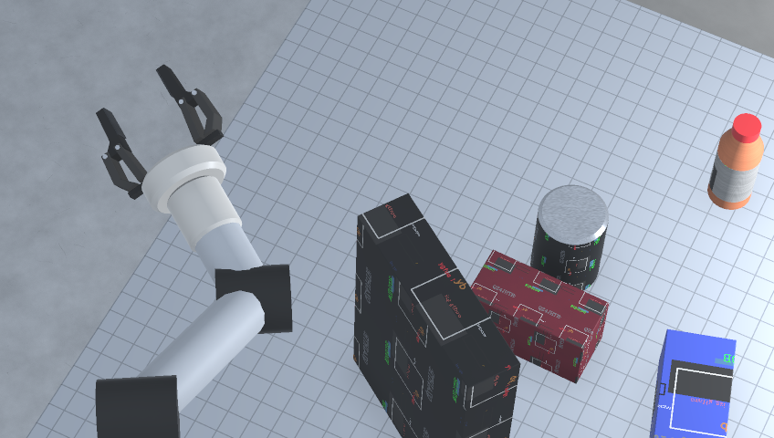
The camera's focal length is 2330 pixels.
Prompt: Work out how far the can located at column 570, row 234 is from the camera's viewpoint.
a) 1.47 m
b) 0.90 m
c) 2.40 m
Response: c

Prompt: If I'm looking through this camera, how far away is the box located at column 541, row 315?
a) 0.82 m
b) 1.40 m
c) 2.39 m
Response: c

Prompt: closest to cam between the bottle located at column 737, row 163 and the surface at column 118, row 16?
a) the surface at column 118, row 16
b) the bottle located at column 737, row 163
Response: b

